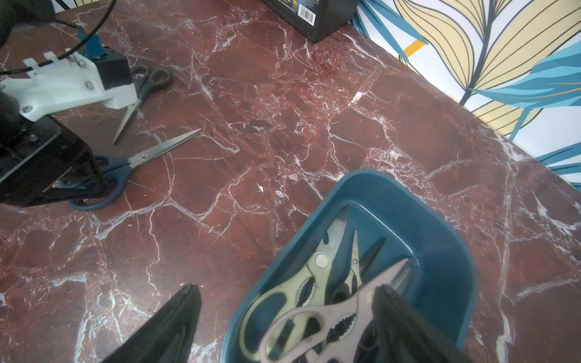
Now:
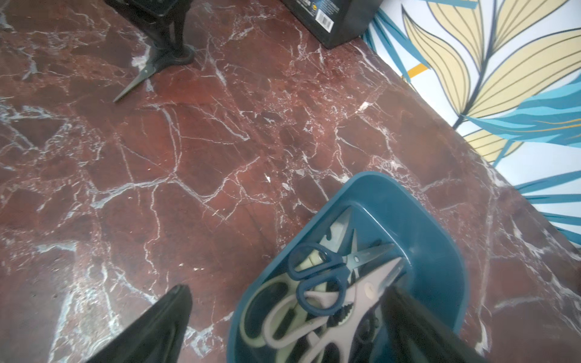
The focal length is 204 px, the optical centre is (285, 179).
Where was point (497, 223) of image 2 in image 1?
[517, 202]
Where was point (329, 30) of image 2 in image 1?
[312, 23]
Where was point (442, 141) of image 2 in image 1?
[448, 120]
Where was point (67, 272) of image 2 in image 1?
[80, 302]
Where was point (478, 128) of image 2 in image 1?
[489, 100]
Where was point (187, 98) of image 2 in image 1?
[175, 119]
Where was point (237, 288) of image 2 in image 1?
[237, 301]
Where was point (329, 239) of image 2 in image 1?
[326, 243]
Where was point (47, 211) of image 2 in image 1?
[58, 247]
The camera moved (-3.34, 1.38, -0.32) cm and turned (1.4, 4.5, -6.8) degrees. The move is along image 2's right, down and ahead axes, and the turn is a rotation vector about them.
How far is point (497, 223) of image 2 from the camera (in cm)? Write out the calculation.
Match in image 1: (517, 202)
Lens distortion: small
With the camera's turn undone = (517, 202) rotated by (-1.4, -4.5, 6.8) degrees = (480, 229)
Parallax in x = 480 - 497 = -17 px
Pixels from centre = 480 - 285 = 195 px
Depth = (focal length * move right - pixels from centre * move ahead) / parallax = (204 * (-3.34) - 195 * (-0.32)) / (-17) = (-681.36 - (-62.4)) / (-17) = -618.96 / (-17) = 36.4 cm
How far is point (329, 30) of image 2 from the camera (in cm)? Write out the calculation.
Match in image 1: (312, 23)
Lens distortion: small, but non-square pixels can throw off triangulation
Estimated depth: about 40.3 cm
